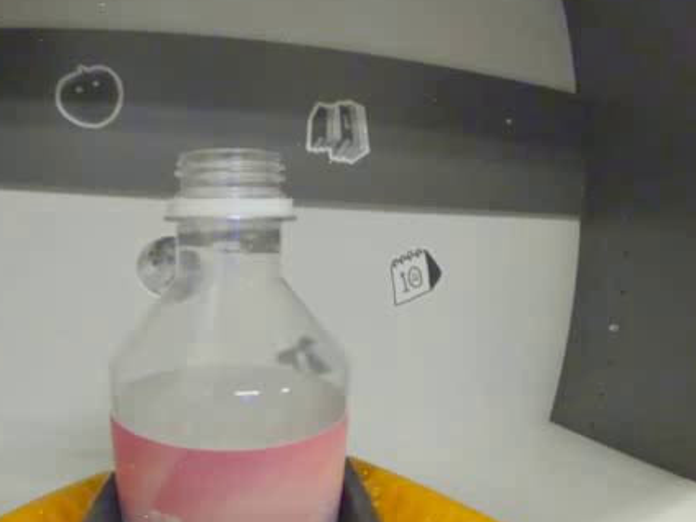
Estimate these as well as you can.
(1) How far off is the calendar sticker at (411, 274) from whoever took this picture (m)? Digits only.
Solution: 0.370
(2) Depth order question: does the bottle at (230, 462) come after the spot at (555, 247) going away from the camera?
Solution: no
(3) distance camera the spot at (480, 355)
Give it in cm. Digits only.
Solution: 40.3
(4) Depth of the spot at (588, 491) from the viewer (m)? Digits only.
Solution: 0.324
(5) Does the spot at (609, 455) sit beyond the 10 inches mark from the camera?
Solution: yes
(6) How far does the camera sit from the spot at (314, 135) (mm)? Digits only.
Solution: 331
